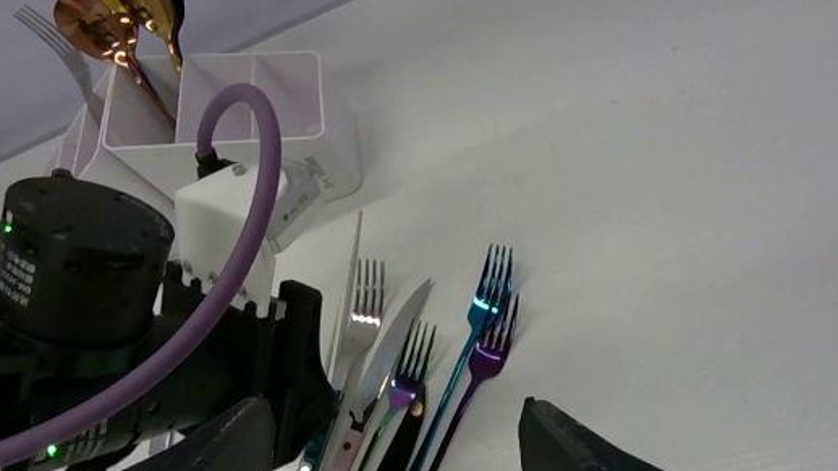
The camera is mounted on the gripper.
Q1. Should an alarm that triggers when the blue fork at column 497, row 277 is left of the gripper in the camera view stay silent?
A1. yes

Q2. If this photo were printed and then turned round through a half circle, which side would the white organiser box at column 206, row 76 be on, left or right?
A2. right

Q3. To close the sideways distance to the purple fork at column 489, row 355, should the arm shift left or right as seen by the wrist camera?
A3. right

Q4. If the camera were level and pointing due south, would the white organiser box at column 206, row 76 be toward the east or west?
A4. east

